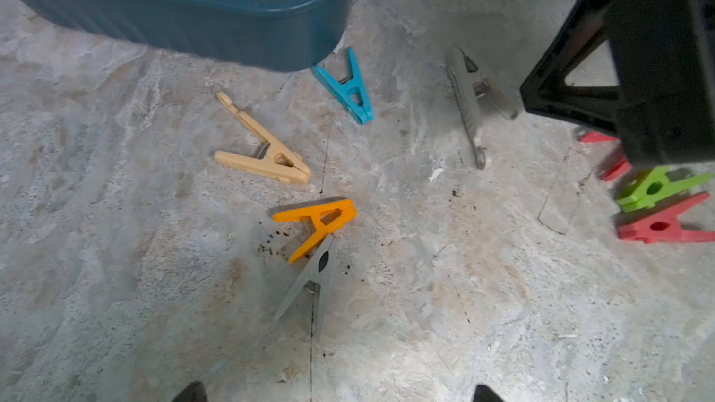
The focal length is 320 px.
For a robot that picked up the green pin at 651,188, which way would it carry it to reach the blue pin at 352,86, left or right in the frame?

left

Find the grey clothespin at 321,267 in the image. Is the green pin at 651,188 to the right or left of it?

right

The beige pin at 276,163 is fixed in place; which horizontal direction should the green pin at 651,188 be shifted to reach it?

left

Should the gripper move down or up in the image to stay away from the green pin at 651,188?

down

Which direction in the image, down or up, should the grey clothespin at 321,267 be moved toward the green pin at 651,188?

up

